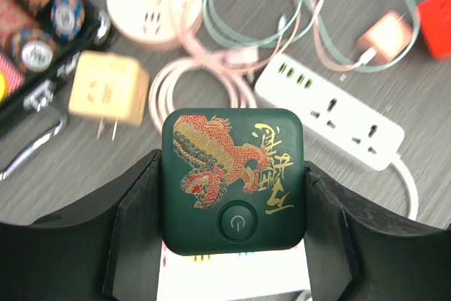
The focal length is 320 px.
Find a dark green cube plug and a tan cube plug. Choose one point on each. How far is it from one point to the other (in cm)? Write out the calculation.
Dark green cube plug: pixel (232, 185), depth ~ 12.0 cm
Tan cube plug: pixel (111, 80), depth ~ 29.0 cm
Difference across the image ~ 13.4 cm
Depth difference = 29.0 - 12.0 = 17.0 cm
Total distance = sqrt(difference across the image**2 + depth difference**2) = sqrt(13.4**2 + 17.0**2) = 21.6 cm
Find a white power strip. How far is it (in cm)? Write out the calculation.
Position in the image: (292, 88)
Opposite edges: (263, 71), (397, 154)
Size in the image = sqrt((397 - 263)**2 + (154 - 71)**2) = 158 px
Physical size ~ 16.0 cm
Distance from the camera = focal length * physical size / size in the image = 320 * 16.0 / 158 = 32.4 cm
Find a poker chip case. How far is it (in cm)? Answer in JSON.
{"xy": [18, 22], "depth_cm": 30.6}
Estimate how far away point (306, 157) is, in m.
0.346
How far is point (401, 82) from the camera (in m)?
0.364
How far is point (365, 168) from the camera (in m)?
0.340
